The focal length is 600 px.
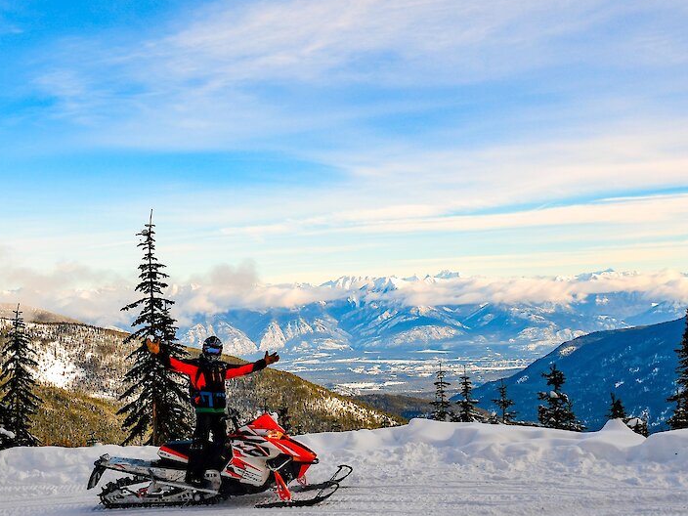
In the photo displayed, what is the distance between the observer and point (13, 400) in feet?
127

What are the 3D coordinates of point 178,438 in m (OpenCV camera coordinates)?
(-8.48, 9.26, 30.80)

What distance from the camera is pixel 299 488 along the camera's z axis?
11.0 meters

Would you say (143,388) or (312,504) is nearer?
(312,504)

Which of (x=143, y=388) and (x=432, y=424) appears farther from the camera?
(x=143, y=388)

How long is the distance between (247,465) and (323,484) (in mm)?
1466

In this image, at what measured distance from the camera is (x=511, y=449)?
12948 mm

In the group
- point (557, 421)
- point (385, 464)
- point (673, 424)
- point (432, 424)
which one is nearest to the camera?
point (385, 464)

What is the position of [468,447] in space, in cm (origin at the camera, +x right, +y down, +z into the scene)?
(284, 431, 1351)

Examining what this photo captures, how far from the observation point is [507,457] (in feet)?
41.2

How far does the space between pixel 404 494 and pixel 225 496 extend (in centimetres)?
318

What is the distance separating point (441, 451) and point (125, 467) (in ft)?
22.4

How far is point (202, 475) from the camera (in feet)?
35.1

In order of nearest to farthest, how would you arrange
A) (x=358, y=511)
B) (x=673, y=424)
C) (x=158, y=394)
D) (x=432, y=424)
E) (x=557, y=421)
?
(x=358, y=511), (x=432, y=424), (x=158, y=394), (x=673, y=424), (x=557, y=421)

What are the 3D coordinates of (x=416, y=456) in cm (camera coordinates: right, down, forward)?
(166, 453, 1351)

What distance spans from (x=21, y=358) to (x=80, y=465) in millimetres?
28113

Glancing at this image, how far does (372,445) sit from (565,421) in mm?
33437

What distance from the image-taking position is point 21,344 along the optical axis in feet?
126

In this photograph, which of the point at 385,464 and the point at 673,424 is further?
the point at 673,424

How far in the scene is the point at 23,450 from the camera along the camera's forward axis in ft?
49.1

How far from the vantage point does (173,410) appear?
3031 cm

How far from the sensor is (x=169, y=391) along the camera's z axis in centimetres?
3007

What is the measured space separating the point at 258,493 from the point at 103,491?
275 cm
